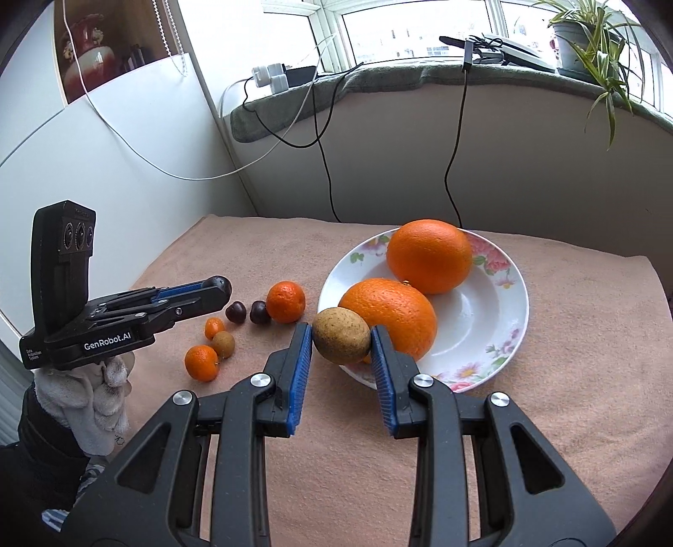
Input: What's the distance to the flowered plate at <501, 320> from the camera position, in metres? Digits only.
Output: 0.175
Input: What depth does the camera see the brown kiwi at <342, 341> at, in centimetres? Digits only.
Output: 11.2
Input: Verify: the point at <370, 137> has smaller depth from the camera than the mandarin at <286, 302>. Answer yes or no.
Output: No.
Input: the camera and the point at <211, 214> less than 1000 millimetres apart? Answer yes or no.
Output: Yes.
